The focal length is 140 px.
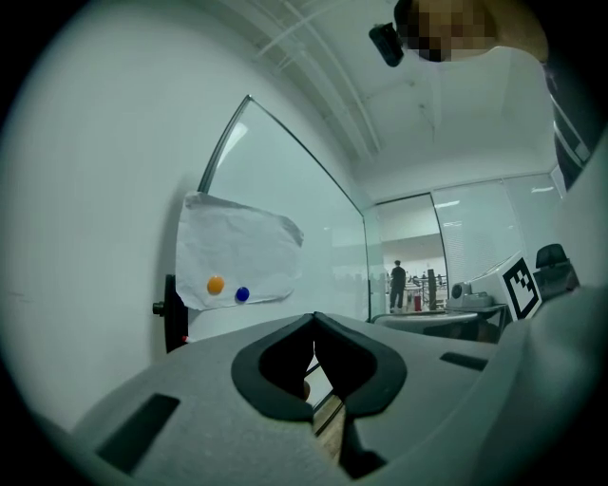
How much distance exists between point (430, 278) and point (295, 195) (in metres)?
2.224

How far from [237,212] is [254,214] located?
38 mm

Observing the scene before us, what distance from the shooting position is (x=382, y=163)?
90.62 inches

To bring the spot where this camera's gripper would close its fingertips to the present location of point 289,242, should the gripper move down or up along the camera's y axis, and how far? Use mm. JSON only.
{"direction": "up", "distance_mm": 54}

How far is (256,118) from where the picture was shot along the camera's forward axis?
0.371 meters

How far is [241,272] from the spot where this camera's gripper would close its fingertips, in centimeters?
22.8

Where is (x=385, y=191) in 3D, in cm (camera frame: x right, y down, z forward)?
(130.9, -87.6, 218.9)

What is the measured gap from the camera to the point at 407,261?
189.7 cm

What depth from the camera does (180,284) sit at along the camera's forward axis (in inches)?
7.17

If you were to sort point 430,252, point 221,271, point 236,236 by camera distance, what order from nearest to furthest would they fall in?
point 221,271 → point 236,236 → point 430,252

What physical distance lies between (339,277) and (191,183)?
654 millimetres

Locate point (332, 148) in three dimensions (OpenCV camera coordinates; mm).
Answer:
(368, -1446, 1952)

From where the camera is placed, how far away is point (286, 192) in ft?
1.446

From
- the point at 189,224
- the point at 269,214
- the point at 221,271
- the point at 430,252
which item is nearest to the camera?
the point at 189,224

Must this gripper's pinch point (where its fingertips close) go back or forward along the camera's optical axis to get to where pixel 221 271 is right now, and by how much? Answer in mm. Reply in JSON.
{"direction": "forward", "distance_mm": 141}

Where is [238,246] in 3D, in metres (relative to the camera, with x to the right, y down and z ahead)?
(-0.144, 0.008, 0.283)

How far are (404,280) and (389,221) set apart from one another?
0.963 metres

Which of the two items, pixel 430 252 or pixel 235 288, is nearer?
pixel 235 288

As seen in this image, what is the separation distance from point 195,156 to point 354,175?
2842 millimetres

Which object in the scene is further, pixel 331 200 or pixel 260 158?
pixel 331 200

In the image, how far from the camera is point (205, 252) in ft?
0.758

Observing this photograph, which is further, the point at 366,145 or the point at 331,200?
the point at 366,145

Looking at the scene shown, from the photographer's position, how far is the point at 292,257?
0.390 m

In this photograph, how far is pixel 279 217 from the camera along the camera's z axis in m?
0.362

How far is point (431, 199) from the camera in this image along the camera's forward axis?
1.737m

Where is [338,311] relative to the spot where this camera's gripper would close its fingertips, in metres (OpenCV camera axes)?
(0.134, 0.267, 0.510)

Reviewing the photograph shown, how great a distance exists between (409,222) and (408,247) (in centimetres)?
39.2
